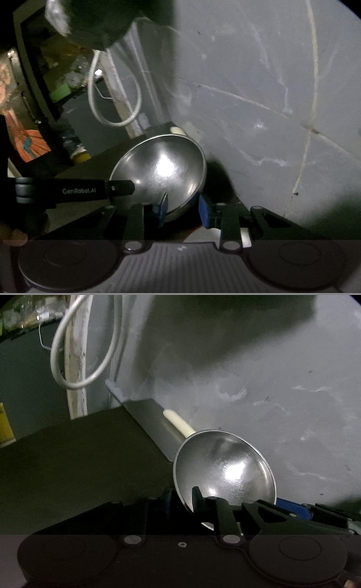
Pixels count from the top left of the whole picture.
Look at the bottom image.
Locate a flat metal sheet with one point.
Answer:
(149, 421)

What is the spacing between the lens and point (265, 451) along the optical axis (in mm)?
224

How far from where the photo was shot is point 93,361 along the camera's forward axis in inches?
16.30

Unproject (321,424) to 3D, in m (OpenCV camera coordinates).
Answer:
(0.169, -0.030, 0.152)

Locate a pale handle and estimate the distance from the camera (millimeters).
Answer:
(178, 423), 306 millimeters

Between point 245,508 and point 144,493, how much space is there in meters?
0.150

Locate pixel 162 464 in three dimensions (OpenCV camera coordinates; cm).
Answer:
(-2.9, 2.4, 24.9)

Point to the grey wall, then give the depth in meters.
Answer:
(282, 396), 0.179 meters

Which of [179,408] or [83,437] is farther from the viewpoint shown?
[179,408]

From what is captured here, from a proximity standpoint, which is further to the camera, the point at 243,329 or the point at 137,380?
the point at 137,380

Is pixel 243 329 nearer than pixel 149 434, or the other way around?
pixel 243 329

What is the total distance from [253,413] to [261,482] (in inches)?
3.76

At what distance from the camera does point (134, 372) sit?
387 millimetres

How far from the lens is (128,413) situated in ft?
1.024

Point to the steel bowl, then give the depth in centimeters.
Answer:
(225, 468), 19.7 centimeters

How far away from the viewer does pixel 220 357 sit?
0.719 ft

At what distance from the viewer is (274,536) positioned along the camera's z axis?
5.4 centimetres

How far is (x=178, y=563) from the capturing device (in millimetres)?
46

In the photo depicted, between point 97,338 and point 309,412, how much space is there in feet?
1.737

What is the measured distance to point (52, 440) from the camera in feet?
0.706

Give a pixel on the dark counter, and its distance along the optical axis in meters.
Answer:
(79, 464), 0.206 meters

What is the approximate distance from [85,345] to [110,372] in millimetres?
135
